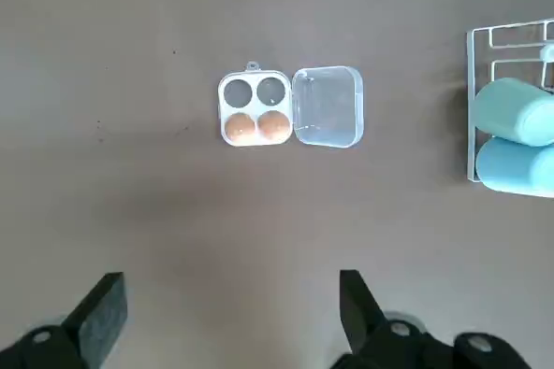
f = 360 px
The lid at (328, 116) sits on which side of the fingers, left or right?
right
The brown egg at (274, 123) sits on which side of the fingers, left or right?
right
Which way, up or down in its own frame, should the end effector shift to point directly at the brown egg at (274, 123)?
up
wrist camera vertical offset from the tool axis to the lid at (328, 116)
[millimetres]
56 up
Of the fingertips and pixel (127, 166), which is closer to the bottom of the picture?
The fingertips.
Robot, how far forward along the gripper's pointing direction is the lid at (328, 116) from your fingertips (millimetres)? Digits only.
352
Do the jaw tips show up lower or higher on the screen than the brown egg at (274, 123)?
Lower.
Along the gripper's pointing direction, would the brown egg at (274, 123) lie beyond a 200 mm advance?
Yep.
